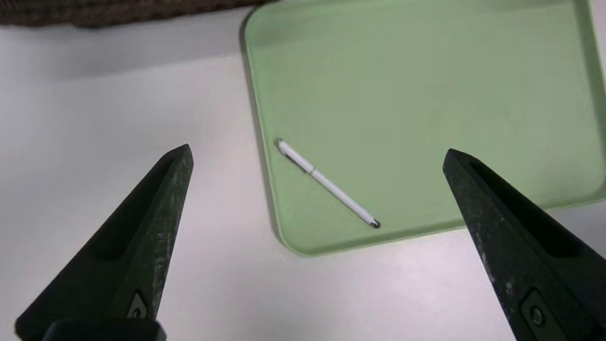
Operator: If I drew a straight line from the surface at (385, 75) to the surface at (493, 16), how long would it be?
Robot: 5.8in
Operator: camera to the surface at (385, 75) distance pls
Robot: 14.7in
Operator: So how far away from us is the surface at (493, 16) in this picture?
Robot: 15.3in
Operator: Compute the depth of the surface at (170, 328) in camera coordinates.
Robot: 13.5in
Operator: Figure out the depth difference between the surface at (539, 148) and the closer surface at (519, 210)
Robot: 11.7in
